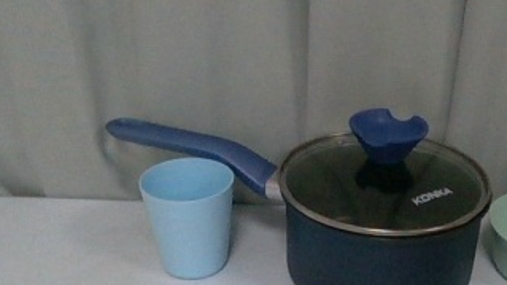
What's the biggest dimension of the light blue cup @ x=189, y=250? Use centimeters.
10.2
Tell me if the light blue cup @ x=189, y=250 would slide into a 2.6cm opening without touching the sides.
no
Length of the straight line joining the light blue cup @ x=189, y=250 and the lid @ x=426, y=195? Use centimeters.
19.7
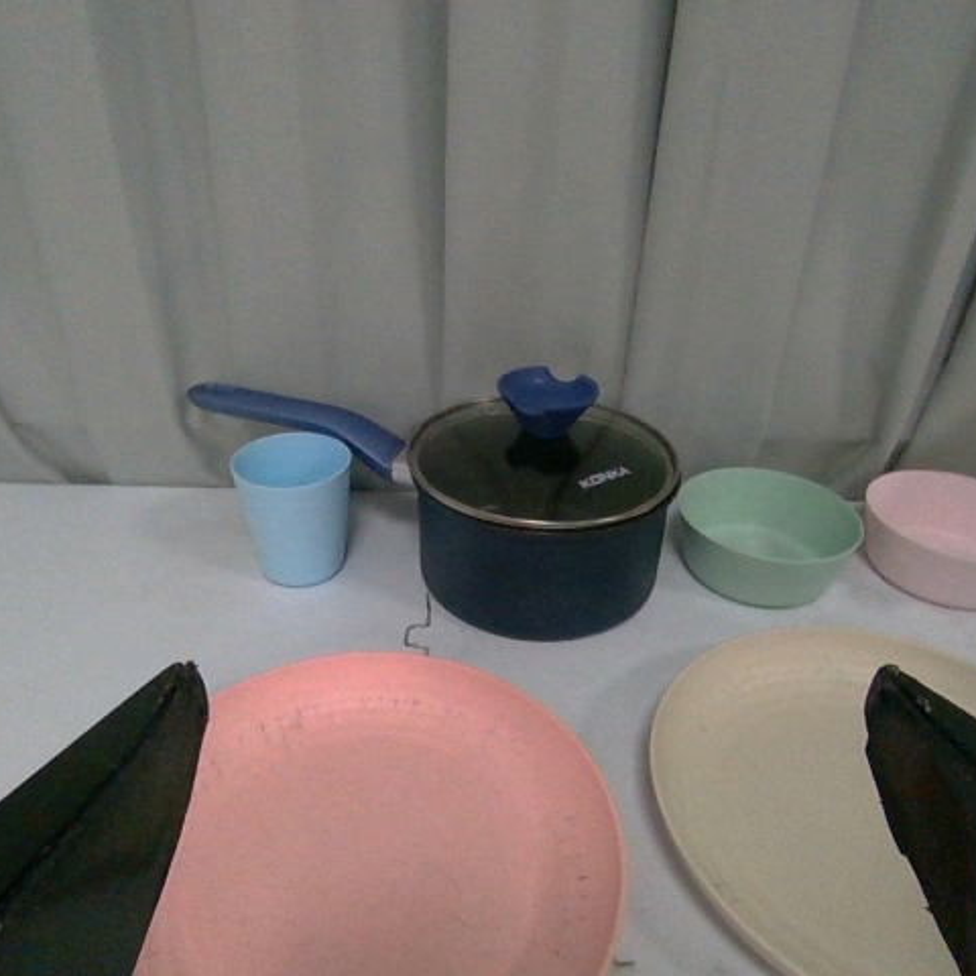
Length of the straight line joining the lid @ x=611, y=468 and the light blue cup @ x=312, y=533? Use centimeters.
19.2
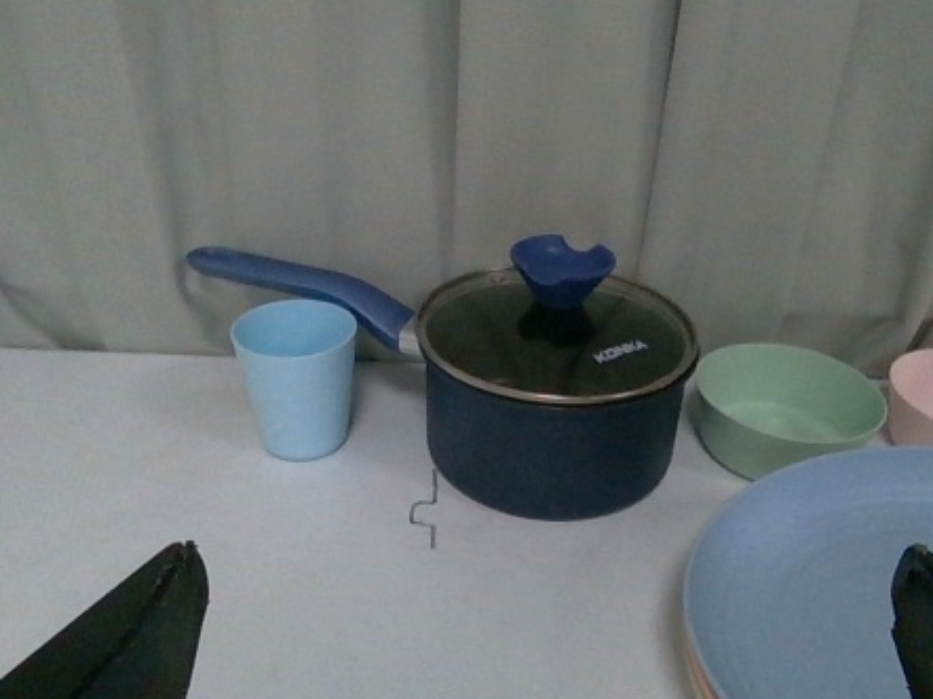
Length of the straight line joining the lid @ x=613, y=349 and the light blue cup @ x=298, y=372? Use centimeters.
18.3
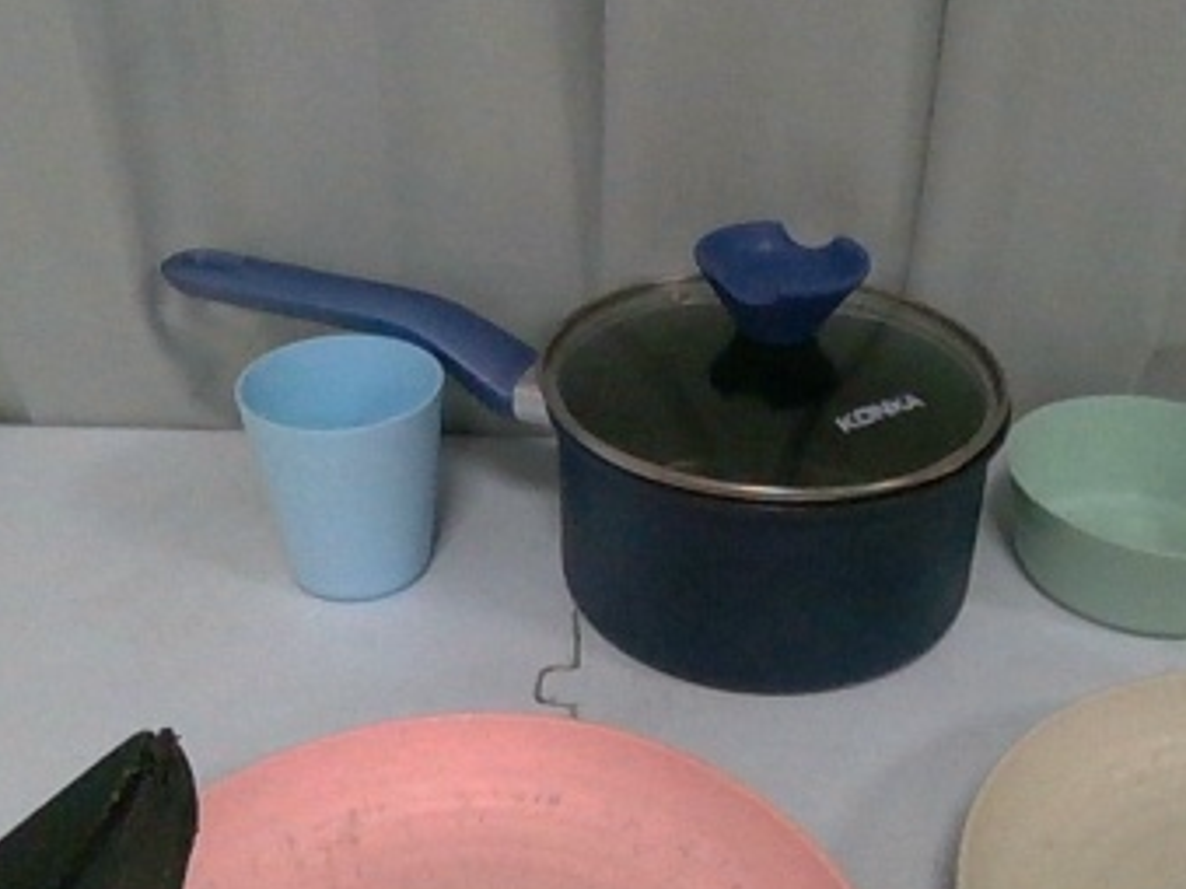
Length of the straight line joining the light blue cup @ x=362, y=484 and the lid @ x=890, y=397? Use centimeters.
19.3
